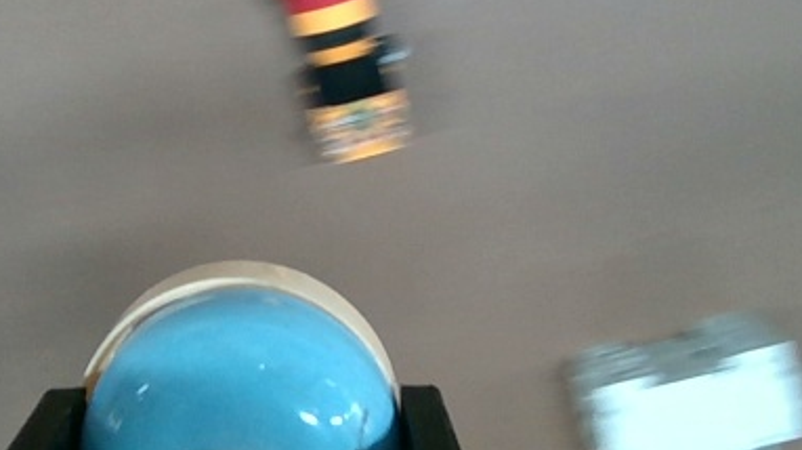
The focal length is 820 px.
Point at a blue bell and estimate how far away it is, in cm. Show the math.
Pixel: (240, 438)
Endpoints: (82, 443), (399, 443)
Size in pixels = 399 - 82 = 317 px
Physical size ~ 5.4 cm
Depth = focal length * physical size / size in pixels = 820 * 5.4 / 317 = 14.0 cm
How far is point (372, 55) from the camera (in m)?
0.319
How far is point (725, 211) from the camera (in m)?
0.350
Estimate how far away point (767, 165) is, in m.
0.346
